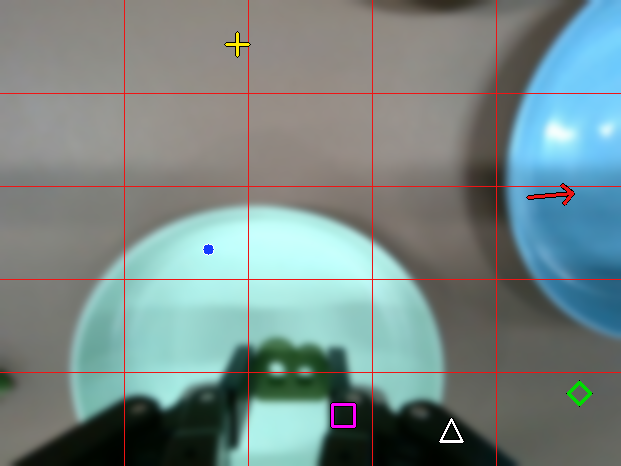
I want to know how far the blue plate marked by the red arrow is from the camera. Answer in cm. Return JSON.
{"result_cm": 20.1}
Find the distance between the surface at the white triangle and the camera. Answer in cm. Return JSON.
{"result_cm": 10.1}
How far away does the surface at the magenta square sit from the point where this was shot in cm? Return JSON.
{"result_cm": 10.8}
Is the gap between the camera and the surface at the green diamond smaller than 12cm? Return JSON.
{"result": false}
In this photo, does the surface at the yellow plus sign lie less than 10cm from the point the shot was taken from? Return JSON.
{"result": false}
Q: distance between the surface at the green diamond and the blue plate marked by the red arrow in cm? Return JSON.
{"result_cm": 13.6}
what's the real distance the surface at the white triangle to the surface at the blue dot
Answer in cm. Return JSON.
{"result_cm": 14.0}
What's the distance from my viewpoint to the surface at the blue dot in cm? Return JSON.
{"result_cm": 19.5}
